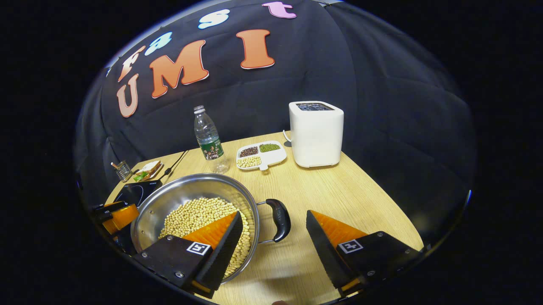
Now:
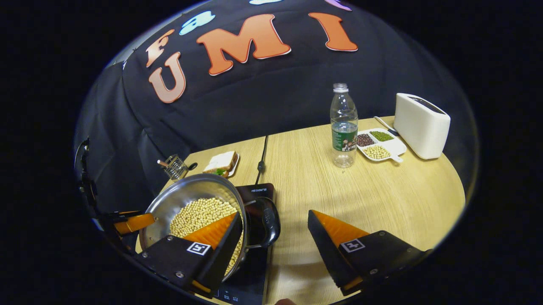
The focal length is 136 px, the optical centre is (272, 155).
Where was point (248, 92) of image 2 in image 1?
[176, 113]
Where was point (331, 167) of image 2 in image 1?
hidden
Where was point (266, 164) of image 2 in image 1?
[173, 170]
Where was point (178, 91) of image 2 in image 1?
[132, 109]
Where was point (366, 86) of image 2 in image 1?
[280, 99]
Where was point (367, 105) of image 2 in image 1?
[279, 119]
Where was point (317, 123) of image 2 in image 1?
[230, 138]
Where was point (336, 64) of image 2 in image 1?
[248, 82]
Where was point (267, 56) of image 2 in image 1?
[190, 82]
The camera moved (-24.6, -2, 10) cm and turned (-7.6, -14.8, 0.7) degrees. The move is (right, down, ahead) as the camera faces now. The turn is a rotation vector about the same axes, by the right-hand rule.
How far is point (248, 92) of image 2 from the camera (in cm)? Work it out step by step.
Match in image 1: (176, 113)
Lens distortion: too large to triangulate
Depth ≈ 50.0 cm
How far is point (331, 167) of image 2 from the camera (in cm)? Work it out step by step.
Match in image 1: hidden, so can't triangulate
Depth ≈ 32.8 cm
